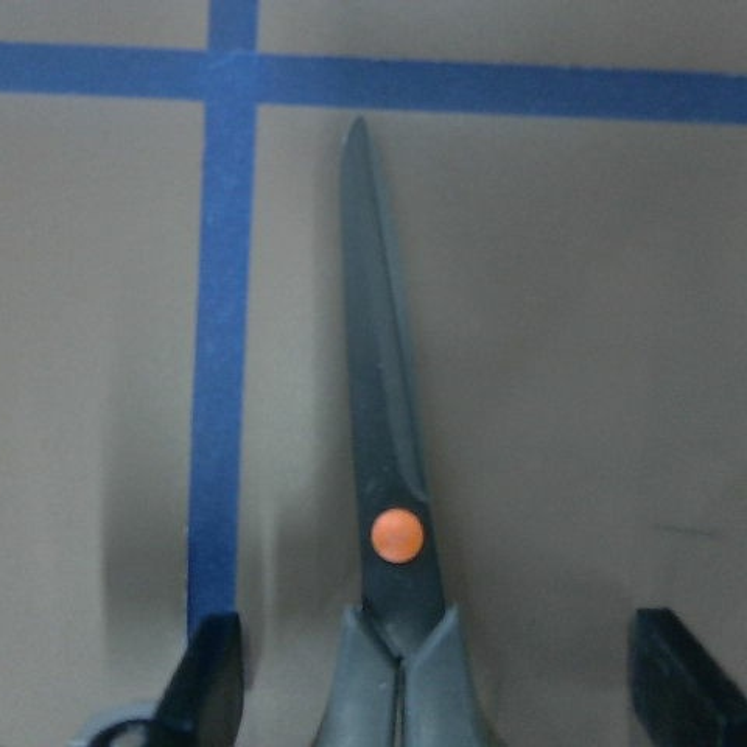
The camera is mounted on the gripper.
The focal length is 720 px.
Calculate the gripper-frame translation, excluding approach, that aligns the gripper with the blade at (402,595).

Left: 0.3 inches / up: 0.7 inches

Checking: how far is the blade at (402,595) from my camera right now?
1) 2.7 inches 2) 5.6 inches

2

